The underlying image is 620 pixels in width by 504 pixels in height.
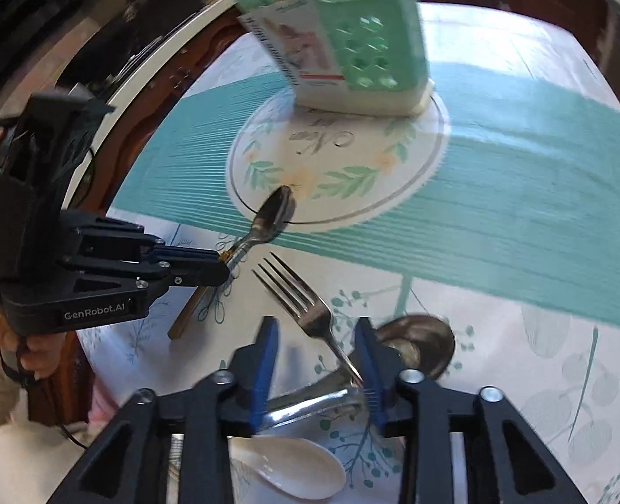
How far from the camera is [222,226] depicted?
0.249 meters

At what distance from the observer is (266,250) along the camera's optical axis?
0.218 metres

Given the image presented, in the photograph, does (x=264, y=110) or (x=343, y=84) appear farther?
(x=264, y=110)

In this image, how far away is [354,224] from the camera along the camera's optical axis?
197 mm

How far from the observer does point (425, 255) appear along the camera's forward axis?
6.61 inches

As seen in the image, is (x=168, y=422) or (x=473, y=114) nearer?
(x=168, y=422)

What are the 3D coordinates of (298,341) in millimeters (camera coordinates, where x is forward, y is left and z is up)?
(178, 8, -61)

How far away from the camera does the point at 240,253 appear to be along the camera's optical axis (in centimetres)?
22.7

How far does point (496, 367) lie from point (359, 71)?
24.1 cm

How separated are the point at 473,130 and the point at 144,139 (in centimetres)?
67.6

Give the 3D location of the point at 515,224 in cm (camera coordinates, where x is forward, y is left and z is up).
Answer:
(14.9, -14.2, 2.0)

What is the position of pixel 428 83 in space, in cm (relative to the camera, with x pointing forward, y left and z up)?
(21.7, -11.9, 17.1)

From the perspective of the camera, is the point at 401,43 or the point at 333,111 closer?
the point at 401,43

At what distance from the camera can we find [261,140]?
0.282 meters

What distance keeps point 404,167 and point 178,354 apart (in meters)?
0.251

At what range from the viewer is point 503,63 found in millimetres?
207

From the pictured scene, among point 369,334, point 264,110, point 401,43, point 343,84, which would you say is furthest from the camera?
point 264,110

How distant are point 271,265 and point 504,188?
0.190m

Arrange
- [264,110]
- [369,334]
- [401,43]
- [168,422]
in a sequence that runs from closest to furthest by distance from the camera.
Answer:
[168,422] < [369,334] < [401,43] < [264,110]

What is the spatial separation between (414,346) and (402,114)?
195 mm

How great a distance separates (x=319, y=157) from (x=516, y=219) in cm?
17.2

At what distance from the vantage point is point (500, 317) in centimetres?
13.3

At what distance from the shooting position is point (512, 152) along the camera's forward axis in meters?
0.168
